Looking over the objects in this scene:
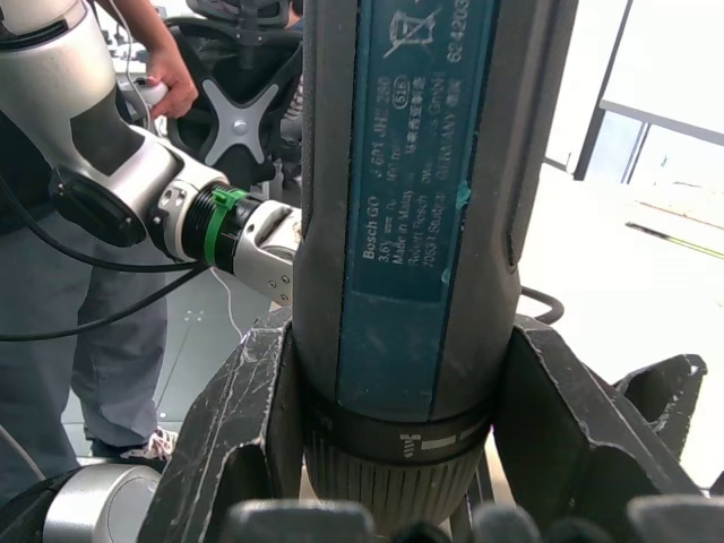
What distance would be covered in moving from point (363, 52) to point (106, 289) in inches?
29.62

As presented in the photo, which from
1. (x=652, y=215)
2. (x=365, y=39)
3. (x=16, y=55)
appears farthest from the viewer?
(x=652, y=215)

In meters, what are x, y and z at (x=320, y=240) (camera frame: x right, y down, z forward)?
(-0.007, -0.005, 0.064)

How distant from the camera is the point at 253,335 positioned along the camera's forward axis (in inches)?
2.92

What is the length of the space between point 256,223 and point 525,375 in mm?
218

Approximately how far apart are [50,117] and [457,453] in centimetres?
28.2

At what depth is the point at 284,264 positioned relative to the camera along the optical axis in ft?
0.84

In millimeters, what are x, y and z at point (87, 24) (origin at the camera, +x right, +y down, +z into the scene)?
(-154, -137, 240)

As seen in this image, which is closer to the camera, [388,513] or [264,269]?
[388,513]

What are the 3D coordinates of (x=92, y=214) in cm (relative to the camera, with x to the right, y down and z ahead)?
(-17.0, -3.7, 27.1)

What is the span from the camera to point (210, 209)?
27.4cm

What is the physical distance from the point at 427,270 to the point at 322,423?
3.4 cm

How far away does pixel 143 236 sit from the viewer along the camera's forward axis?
28.9 centimetres

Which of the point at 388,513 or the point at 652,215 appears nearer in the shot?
the point at 388,513

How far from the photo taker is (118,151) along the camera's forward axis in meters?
0.27

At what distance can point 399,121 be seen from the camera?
5.7 cm

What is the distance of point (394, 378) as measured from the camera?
6.8 centimetres

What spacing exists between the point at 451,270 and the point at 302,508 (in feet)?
0.11

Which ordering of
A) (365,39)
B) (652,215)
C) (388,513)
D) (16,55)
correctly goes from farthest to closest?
(652,215) > (16,55) > (388,513) > (365,39)

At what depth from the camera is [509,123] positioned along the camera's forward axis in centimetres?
5.7

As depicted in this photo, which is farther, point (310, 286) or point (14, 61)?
point (14, 61)

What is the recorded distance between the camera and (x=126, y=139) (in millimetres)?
276
